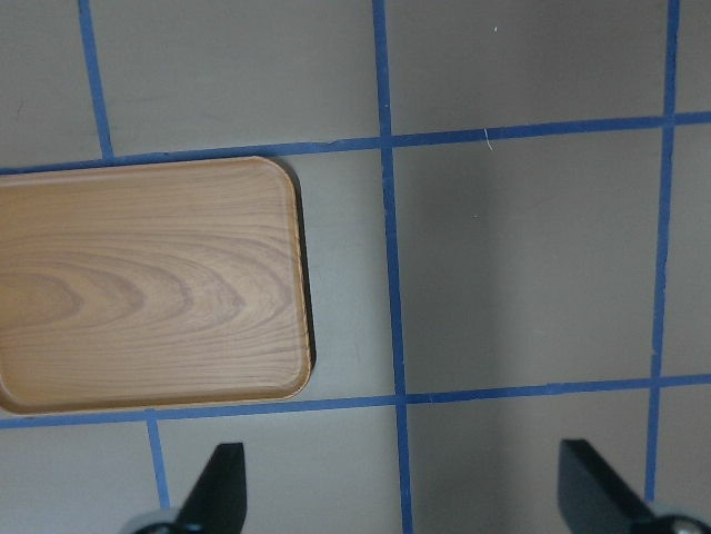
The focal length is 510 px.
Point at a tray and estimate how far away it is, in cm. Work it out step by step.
Pixel: (151, 278)
Endpoints: (143, 166), (157, 404)
Size in pixels = sqrt((157 - 143)^2 + (404 - 166)^2) = 238 px
True size: about 22.4 cm
Depth = focal length * true size / size in pixels = 510 * 22.4 / 238 = 48.0 cm
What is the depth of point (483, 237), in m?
0.46
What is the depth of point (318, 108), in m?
0.44
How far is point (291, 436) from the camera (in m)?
0.50
